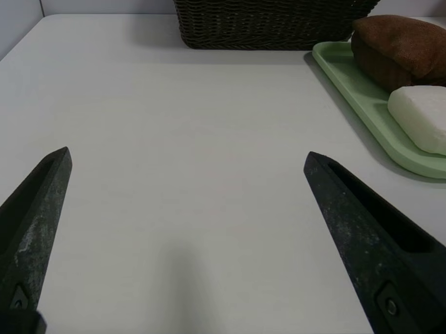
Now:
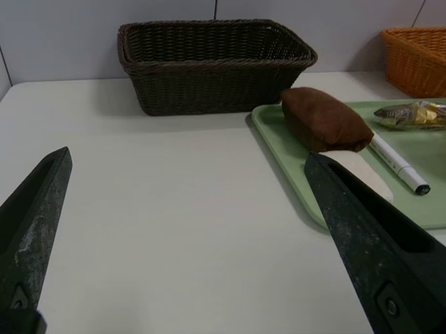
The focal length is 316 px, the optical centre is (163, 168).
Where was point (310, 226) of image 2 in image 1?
[392, 170]
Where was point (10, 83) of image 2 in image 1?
[42, 14]
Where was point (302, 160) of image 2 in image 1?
[374, 100]
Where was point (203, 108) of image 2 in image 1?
[255, 42]
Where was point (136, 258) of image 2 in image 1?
[172, 185]
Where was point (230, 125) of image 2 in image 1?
[288, 62]
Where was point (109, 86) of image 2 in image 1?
[149, 20]
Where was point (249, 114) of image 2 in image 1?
[309, 52]
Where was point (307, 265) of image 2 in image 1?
hidden
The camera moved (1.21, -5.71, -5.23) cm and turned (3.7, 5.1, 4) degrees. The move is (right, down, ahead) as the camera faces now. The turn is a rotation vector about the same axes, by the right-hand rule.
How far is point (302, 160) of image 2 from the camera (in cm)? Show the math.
Match in image 1: (374, 100)
Lens distortion: small
With the camera's turn undone = (374, 100) rotated by (-3.7, -5.1, -4) degrees = (329, 111)
Shift in y = 111 - 160 = -49 px
Pixels from centre = 111 - 168 = -57 px
Depth = (focal length * move down - pixels from centre * move ahead) / shift = (316 * (-5.71) - (-57) * (-5.23)) / (-49) = (-1804.36 - 298.11) / (-49) = -2102.47 / (-49) = 42.9 cm
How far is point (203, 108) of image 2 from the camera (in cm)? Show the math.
Match in image 1: (255, 42)
Lens distortion: small
With the camera's turn undone = (255, 42) rotated by (-3.7, -5.1, -4) degrees = (216, 62)
Shift in y = 62 - 108 = -46 px
Pixels from centre = 62 - 168 = -106 px
Depth = (focal length * move down - pixels from centre * move ahead) / shift = (316 * (-5.71) - (-106) * (-5.23)) / (-46) = (-1804.36 - 554.38) / (-46) = -2358.74 / (-46) = 51.3 cm
